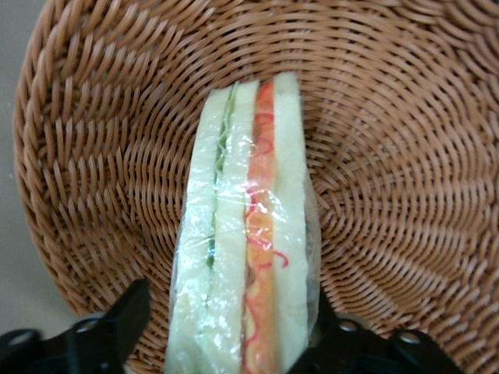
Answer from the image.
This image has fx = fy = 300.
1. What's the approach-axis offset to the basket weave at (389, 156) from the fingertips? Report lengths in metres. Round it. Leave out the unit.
0.02
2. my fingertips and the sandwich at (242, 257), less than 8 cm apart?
Yep
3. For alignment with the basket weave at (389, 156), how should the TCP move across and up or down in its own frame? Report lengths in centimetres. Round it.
right 9, then up 7
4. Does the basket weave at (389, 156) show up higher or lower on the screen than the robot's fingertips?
Higher
